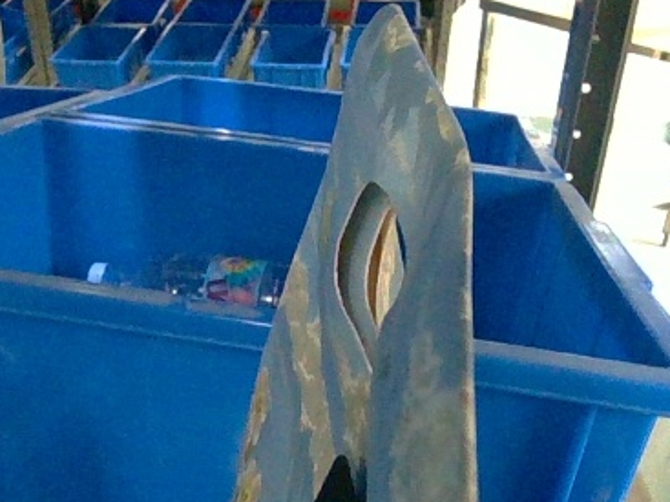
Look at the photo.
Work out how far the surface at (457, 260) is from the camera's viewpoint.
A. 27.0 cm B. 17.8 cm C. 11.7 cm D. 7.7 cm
D. 7.7 cm
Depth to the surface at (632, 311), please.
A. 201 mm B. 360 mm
B. 360 mm
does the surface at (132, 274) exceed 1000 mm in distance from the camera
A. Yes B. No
B. No
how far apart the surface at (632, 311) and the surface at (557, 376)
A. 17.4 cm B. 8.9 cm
B. 8.9 cm
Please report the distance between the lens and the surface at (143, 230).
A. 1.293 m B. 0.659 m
B. 0.659 m
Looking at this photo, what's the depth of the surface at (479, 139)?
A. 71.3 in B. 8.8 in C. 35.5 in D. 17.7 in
C. 35.5 in
